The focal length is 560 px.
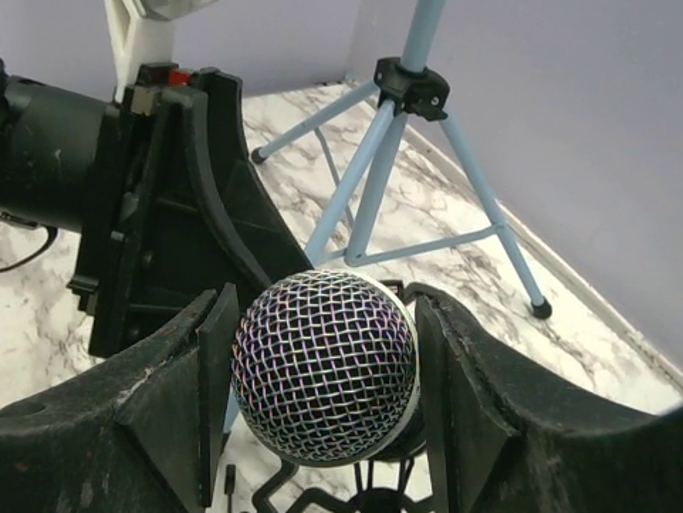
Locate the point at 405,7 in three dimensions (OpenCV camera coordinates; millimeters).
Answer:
(95, -368, 805)

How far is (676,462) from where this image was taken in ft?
0.13

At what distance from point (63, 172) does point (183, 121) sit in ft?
0.20

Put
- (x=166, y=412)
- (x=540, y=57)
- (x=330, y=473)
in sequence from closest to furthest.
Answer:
1. (x=166, y=412)
2. (x=330, y=473)
3. (x=540, y=57)

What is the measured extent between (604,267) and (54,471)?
2.271 ft

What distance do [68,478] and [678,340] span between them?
0.68m

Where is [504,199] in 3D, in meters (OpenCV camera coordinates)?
(0.225, -0.078, 0.759)

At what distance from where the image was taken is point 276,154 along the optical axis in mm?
734

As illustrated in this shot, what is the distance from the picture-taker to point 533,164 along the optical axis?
27.59 inches

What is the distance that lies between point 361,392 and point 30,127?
0.16m

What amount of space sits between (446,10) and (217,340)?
726 millimetres

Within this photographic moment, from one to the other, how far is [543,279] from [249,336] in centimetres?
59.6

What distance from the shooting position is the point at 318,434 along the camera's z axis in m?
0.13

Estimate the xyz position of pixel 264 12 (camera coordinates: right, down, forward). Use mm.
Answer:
(-111, -354, 793)

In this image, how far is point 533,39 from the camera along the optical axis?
25.41 inches

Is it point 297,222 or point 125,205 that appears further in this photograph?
point 297,222

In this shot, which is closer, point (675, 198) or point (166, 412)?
point (166, 412)

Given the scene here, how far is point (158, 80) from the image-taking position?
203 mm

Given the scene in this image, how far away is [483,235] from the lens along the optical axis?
0.52m

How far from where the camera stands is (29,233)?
0.56 meters

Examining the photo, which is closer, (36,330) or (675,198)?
(36,330)

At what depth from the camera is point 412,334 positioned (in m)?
0.14

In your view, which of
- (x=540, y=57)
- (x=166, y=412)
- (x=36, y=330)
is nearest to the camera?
(x=166, y=412)
